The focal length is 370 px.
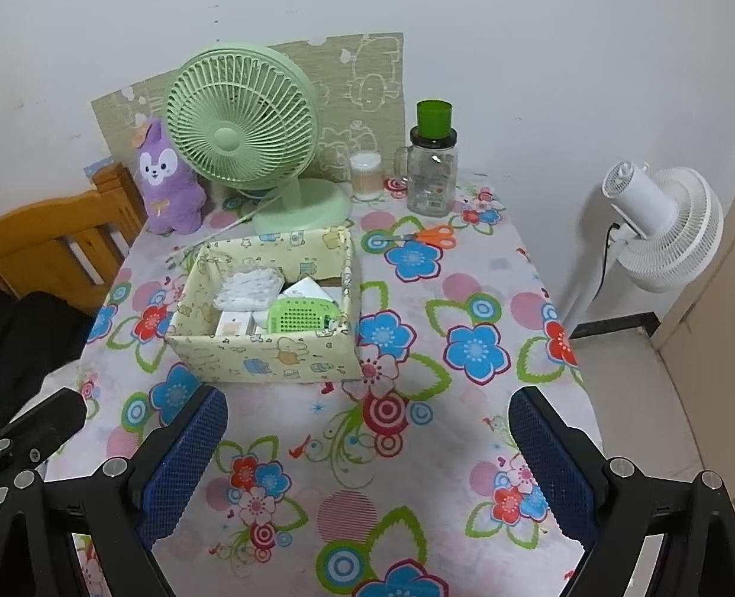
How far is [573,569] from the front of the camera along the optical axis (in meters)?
0.239

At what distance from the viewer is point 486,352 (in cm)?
41.7

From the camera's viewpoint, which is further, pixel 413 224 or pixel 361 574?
pixel 413 224

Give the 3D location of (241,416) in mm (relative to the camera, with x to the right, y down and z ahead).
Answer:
(-144, 136, 386)

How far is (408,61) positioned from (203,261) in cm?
45.8

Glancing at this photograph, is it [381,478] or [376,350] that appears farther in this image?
[376,350]

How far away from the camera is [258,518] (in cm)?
30.9

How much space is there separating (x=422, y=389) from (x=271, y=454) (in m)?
0.180

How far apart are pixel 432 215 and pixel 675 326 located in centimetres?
117.0

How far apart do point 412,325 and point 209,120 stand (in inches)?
14.04

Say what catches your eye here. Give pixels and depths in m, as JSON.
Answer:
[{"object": "green desk fan", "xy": [246, 139], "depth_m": 0.391}, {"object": "cotton-swab tub", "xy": [366, 174], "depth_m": 0.595}, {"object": "green perforated disc", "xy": [302, 313], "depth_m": 0.412}, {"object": "white floor fan", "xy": [660, 234], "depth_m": 0.550}, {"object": "purple plush", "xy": [166, 180], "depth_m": 0.548}, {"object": "white packet", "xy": [249, 290], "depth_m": 0.422}]

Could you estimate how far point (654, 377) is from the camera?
108.5cm

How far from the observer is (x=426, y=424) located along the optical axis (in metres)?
0.367

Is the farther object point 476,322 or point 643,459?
point 643,459

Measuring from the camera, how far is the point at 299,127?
0.399 meters

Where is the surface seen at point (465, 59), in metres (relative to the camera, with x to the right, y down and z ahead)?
(0.169, -0.409, 0.512)

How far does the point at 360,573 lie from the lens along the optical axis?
0.883 feet

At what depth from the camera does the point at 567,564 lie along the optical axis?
24.5cm
